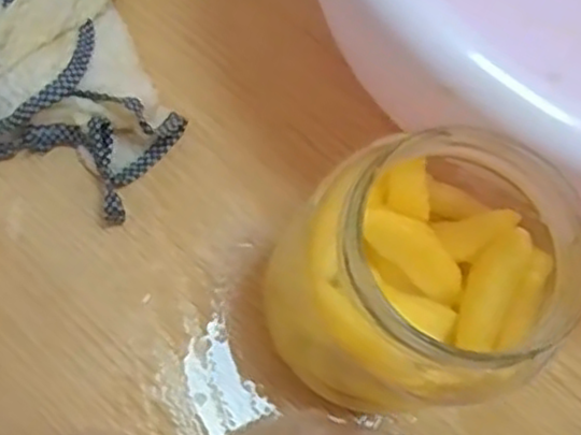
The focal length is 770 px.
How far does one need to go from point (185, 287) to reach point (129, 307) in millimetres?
25

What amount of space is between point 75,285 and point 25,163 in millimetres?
59

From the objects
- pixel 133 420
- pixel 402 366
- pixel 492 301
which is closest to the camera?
pixel 402 366

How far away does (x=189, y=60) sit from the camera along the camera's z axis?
348 mm

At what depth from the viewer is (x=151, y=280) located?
1.047ft

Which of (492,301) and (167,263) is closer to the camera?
(492,301)

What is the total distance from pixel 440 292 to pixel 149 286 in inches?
4.68

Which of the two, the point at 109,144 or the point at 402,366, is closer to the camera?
the point at 402,366

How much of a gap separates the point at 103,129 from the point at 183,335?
9.1cm

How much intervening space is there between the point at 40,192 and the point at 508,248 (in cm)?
18.6

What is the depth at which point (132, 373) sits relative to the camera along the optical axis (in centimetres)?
30.6

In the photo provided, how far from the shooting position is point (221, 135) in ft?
1.127

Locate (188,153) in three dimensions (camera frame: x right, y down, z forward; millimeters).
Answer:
(-45, -29, 337)

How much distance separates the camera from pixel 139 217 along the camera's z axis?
0.324 meters

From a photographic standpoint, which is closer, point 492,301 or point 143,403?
point 492,301

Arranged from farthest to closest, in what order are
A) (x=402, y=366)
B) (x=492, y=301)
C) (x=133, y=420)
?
(x=133, y=420) > (x=492, y=301) > (x=402, y=366)

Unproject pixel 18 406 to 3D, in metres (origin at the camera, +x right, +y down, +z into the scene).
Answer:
(-0.105, 0.074, 0.288)

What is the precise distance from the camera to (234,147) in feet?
1.126

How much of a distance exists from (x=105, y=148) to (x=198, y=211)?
0.164 feet

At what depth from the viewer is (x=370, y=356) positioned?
0.781ft

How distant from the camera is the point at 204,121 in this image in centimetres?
34.2

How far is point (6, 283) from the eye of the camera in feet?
0.996

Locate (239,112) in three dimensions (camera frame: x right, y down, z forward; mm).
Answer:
(-24, -48, 348)
